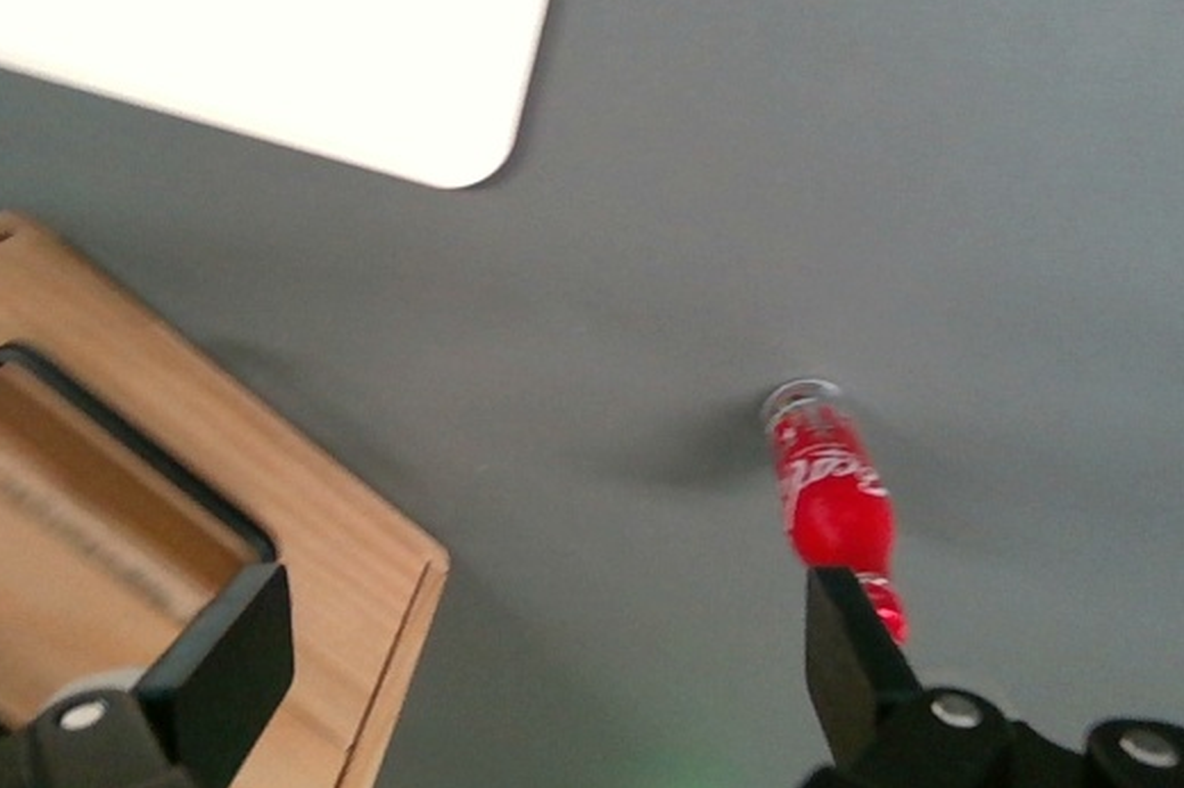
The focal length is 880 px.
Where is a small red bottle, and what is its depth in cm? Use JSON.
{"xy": [834, 497], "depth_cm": 41.7}
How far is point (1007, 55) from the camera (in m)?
0.46
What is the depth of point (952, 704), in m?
0.10
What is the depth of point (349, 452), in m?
0.56
